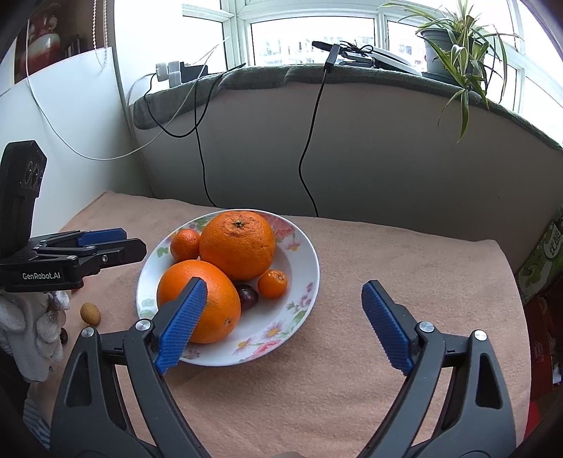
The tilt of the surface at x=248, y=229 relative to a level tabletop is 25°.
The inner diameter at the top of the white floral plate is 168 millimetres.
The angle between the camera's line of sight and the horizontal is 42°.
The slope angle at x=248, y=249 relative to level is 46°.
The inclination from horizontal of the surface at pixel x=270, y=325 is 32°.
